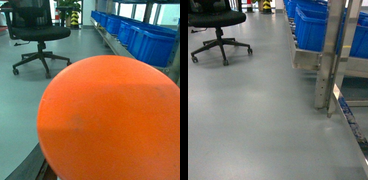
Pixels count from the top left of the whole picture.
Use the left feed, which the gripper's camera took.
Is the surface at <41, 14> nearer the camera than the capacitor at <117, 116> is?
no
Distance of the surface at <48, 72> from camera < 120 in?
yes
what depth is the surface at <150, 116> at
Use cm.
roughly 6.8 cm
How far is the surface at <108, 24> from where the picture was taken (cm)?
roughly 173.2 cm
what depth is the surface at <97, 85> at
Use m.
roughly 0.074 m
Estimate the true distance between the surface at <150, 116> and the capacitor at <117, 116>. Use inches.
roughly 0.6 in
